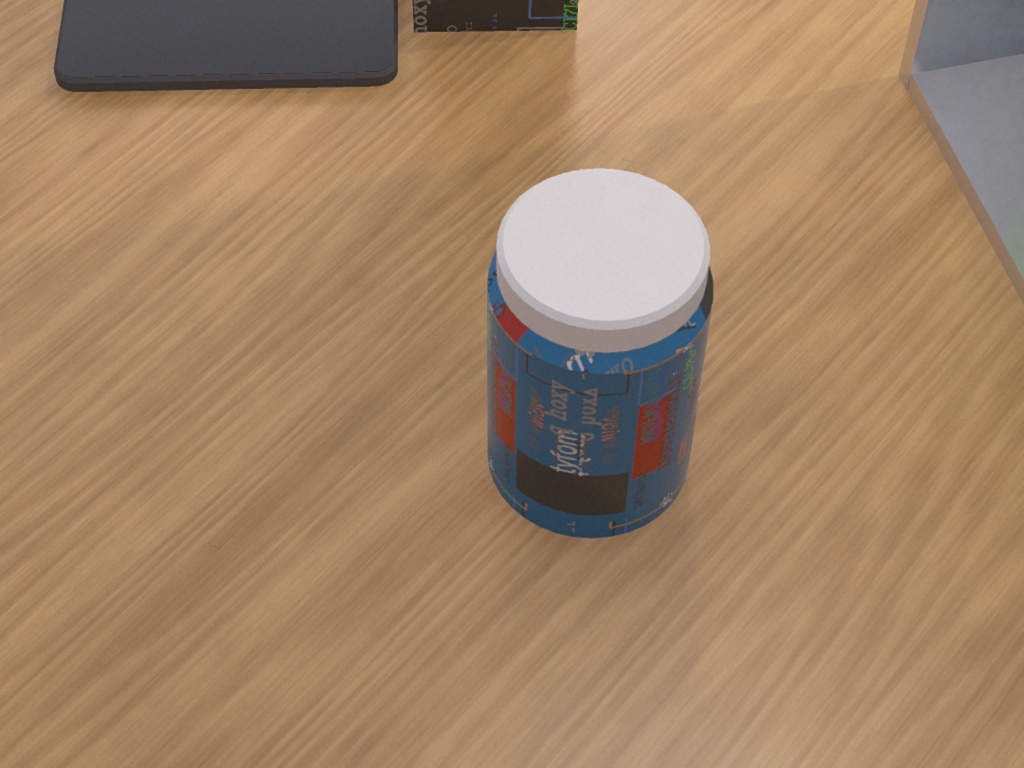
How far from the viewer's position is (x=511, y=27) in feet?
2.692

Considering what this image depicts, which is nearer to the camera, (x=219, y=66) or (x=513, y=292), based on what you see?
(x=513, y=292)

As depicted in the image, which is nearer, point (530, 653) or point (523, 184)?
point (530, 653)

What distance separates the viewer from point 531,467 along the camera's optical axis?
63.8cm

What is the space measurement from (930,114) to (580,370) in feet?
0.894

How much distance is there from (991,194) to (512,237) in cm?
25.3

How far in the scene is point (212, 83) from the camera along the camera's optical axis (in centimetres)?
79.5

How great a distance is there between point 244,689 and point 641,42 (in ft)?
1.128

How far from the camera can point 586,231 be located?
0.594 meters

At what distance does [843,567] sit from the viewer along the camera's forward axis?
662mm

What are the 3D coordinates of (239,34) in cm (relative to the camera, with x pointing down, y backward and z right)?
(-14.9, -80.8, -11.6)

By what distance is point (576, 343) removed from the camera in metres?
0.580

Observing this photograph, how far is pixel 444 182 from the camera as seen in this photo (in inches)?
30.29

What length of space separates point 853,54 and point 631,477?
0.894ft

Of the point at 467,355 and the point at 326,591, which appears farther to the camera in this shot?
the point at 467,355

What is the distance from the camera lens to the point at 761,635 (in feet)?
2.117

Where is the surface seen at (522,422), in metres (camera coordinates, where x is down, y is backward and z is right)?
(0.013, -0.622, 0.003)

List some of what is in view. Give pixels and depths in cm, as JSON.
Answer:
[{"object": "jar", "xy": [595, 350], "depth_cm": 58.1}]
